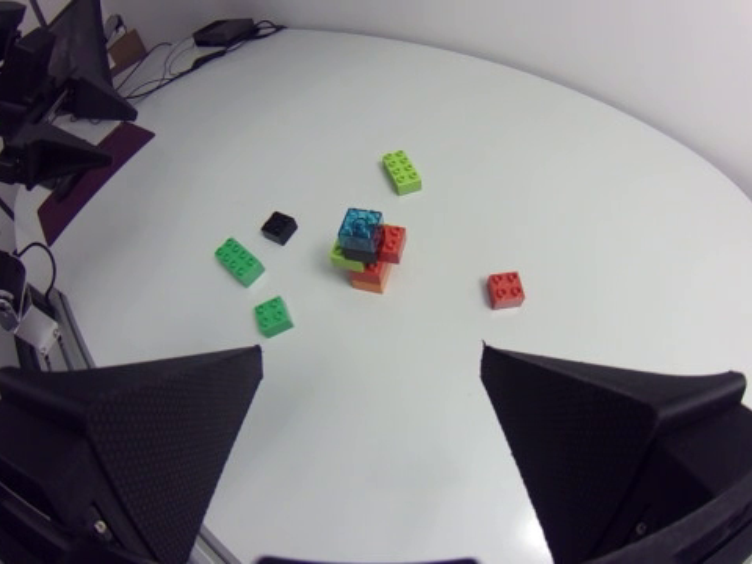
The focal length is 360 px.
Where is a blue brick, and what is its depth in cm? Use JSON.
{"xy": [364, 220], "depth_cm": 30.4}
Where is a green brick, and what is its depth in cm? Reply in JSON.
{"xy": [235, 257], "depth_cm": 39.7}
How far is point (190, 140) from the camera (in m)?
0.598
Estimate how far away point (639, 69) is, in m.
0.444
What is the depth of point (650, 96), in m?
0.466
